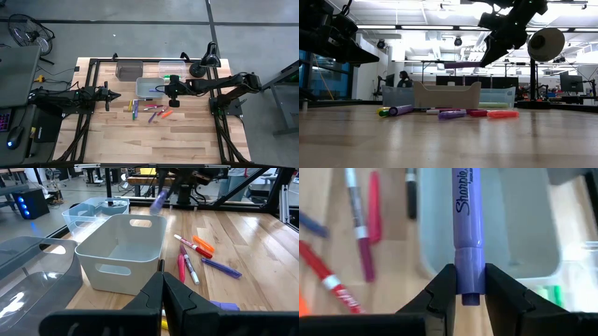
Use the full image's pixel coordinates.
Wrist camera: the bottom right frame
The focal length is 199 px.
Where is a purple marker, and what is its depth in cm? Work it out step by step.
Pixel: (466, 200)
Opposite edges: (453, 217), (482, 216)
Size in pixels = sqrt((482 - 453)**2 + (217 - 216)**2) = 29 px
Physical size ~ 1.6 cm
Depth = focal length * physical size / size in pixels = 199 * 1.6 / 29 = 11.0 cm
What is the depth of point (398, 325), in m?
0.035
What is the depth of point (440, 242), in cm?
23.7
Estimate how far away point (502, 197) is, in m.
0.283
